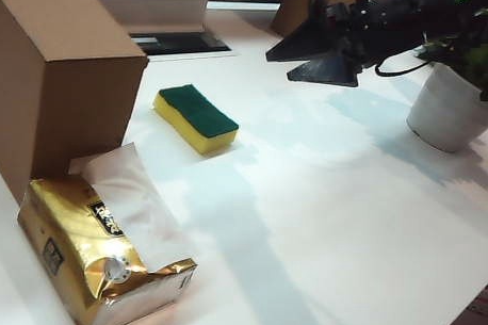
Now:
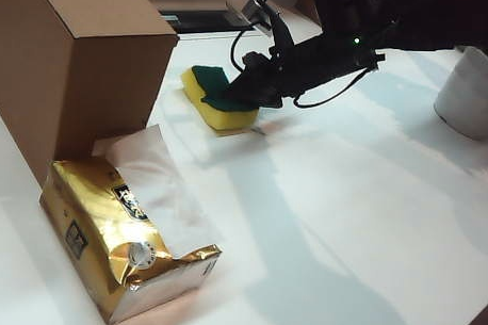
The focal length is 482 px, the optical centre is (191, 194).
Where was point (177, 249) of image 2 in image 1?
[152, 263]
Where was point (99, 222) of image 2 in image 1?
[75, 238]
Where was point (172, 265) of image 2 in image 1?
[147, 279]
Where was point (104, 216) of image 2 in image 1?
[80, 233]
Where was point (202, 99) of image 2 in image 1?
[178, 117]
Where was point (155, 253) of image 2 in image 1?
[130, 267]
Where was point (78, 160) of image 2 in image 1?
[54, 178]
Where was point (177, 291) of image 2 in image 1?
[154, 304]
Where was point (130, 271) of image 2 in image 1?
[106, 285]
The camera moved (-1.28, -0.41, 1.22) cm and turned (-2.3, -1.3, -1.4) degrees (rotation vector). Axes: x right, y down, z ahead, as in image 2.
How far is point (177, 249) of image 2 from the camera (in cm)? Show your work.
In image 1: (152, 263)
Lens distortion: small
Corrected for the turn = (152, 263) rotated by (2.3, 1.3, 1.4) degrees = (162, 242)
Parallax in x = 162 - 177 = -15 px
Pixels from centre = 162 - 191 = -29 px
Depth = (focal length × move right - pixels from centre × move ahead) / parallax = (482 × (-1.28) - (-29) × 1.22) / (-15) = (-616.96 - (-35.38)) / (-15) = -581.58 / (-15) = 38.8 cm
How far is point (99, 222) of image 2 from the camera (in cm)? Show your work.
In image 1: (75, 238)
Lens distortion: small
Corrected for the turn = (75, 238) rotated by (2.3, 1.3, 1.4) degrees = (86, 216)
Parallax in x = 86 - 99 = -13 px
Pixels from centre = 86 - 191 = -105 px
Depth = (focal length × move right - pixels from centre × move ahead) / parallax = (482 × (-1.28) - (-105) × 1.22) / (-13) = (-616.96 - (-128.1)) / (-13) = -488.86 / (-13) = 37.6 cm
